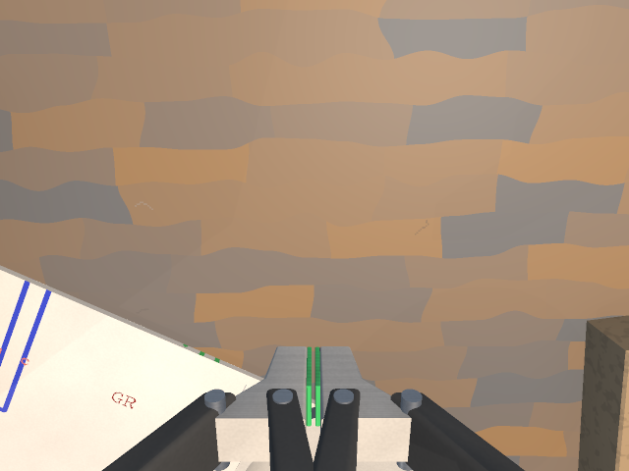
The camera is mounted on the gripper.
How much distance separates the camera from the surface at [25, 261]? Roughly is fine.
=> 14 centimeters
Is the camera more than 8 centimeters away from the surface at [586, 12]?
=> Yep
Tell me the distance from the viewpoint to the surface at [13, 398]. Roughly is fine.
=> 16 centimeters
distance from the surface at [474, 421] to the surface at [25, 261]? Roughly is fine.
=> 17 centimeters
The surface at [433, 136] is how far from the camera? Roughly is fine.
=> 13 centimeters
